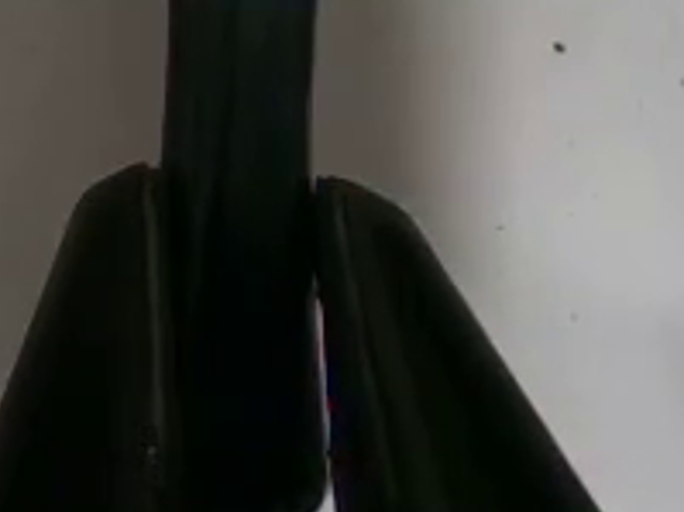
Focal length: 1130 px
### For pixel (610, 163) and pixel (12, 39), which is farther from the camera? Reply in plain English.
Between pixel (610, 163) and pixel (12, 39), the object deeper in the scene is pixel (610, 163).

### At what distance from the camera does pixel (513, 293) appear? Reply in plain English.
Pixel (513, 293) is at a depth of 0.172 m.

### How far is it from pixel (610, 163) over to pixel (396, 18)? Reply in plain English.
The real-world distance between pixel (610, 163) and pixel (396, 18) is approximately 0.040 m.

